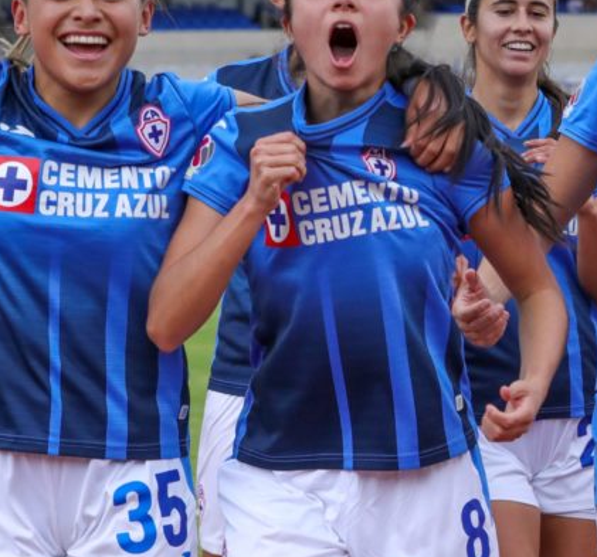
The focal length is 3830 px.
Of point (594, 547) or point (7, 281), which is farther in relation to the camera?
point (594, 547)

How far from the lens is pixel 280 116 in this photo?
8341mm

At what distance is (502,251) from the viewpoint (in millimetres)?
8456

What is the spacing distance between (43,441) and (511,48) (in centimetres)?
342

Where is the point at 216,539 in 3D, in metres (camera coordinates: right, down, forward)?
(-0.22, 0.71, 10.40)

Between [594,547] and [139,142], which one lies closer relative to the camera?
[139,142]

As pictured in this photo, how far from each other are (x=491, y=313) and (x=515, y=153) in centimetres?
42

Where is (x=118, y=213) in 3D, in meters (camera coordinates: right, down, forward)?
(-0.38, -0.14, 8.08)

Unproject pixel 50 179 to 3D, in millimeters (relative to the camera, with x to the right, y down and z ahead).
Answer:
(-523, -209, 8076)

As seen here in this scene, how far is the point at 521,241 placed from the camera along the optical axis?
8463mm

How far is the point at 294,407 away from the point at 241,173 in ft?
1.67

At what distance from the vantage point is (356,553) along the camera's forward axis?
8017 millimetres

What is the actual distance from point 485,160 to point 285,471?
0.82 m

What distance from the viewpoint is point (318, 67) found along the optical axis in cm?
815

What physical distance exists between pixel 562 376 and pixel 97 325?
3.08m

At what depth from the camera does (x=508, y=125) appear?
1124 cm

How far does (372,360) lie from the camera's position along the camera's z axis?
805 cm

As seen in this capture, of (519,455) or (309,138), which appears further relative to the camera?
(519,455)

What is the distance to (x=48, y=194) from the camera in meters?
8.05

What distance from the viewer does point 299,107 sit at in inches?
329

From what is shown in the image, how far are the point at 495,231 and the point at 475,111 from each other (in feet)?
0.88
